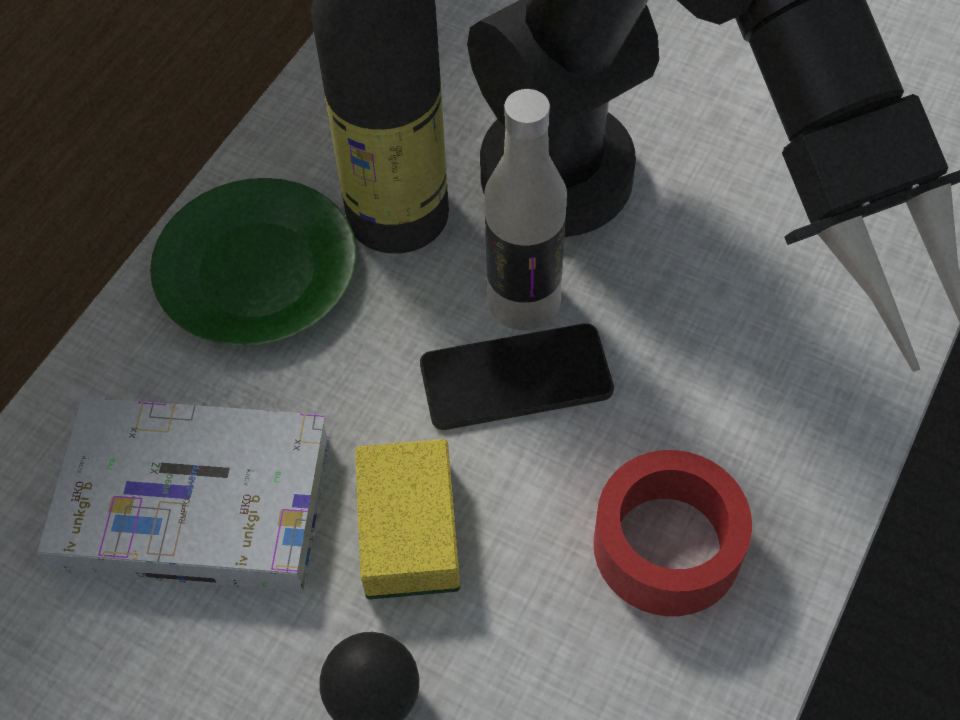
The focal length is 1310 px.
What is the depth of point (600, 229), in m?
1.110
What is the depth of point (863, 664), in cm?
180.6
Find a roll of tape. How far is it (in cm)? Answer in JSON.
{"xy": [692, 490], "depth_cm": 95.6}
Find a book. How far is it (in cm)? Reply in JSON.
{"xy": [187, 494], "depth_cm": 95.0}
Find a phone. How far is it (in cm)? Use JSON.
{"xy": [515, 376], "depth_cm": 102.7}
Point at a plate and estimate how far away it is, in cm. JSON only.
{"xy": [253, 261], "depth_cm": 109.5}
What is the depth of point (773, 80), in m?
0.804
